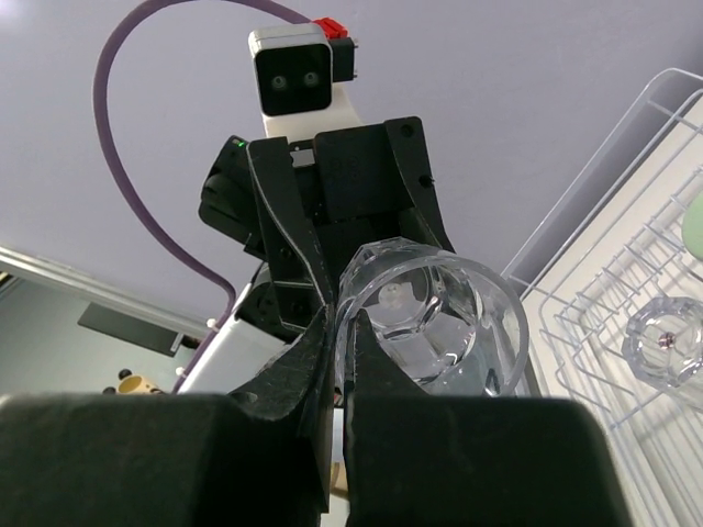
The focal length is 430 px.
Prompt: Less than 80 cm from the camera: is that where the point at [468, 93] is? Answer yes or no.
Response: Yes.

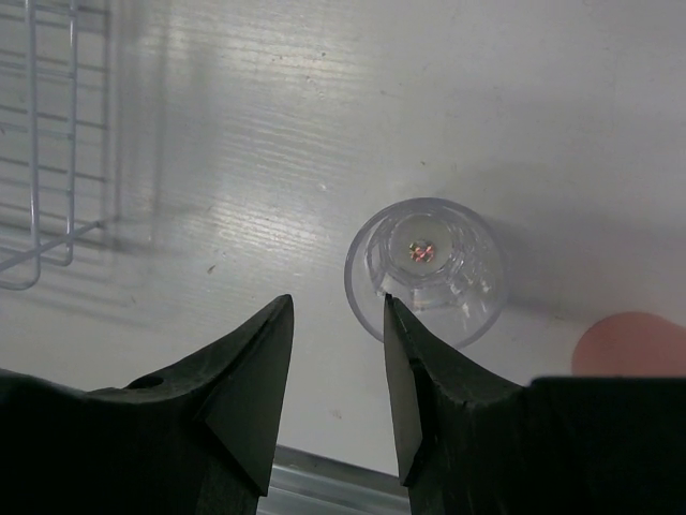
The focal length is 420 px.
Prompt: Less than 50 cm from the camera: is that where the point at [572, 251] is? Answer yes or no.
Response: Yes.

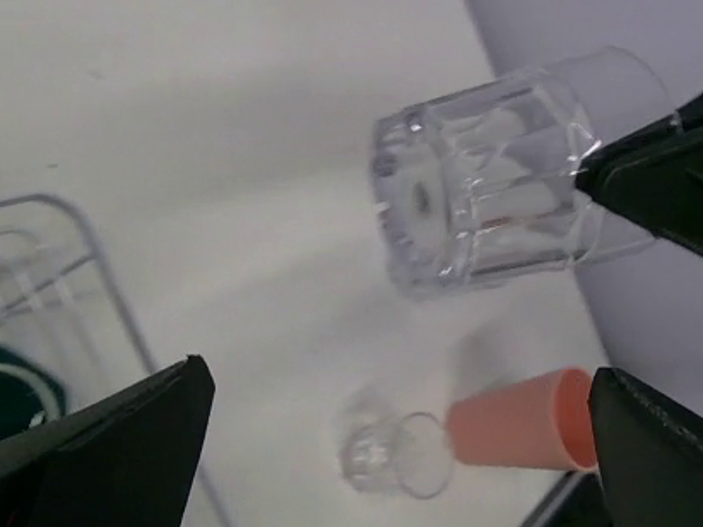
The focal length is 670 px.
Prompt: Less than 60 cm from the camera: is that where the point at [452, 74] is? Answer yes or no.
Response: No.

